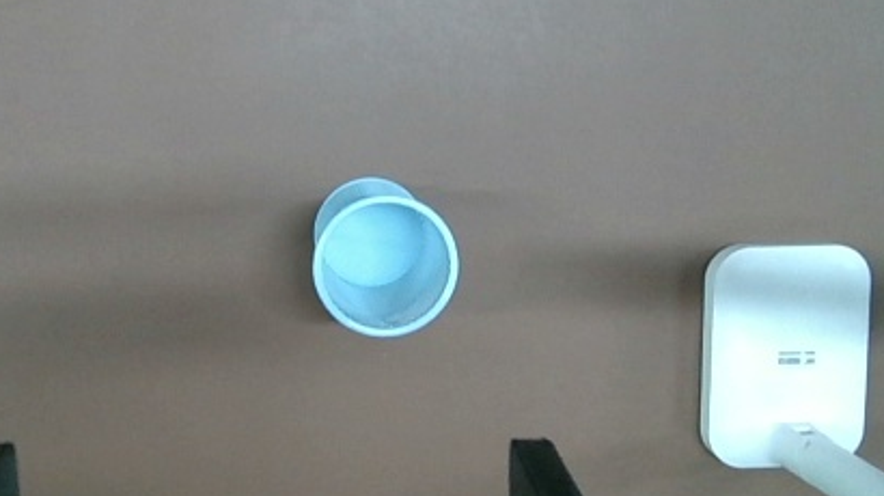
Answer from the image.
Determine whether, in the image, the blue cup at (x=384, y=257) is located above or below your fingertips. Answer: Above
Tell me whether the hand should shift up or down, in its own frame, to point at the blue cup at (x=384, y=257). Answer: Down
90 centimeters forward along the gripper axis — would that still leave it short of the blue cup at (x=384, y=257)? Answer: No
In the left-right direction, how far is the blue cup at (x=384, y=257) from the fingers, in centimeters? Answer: Right: 6.1 centimeters
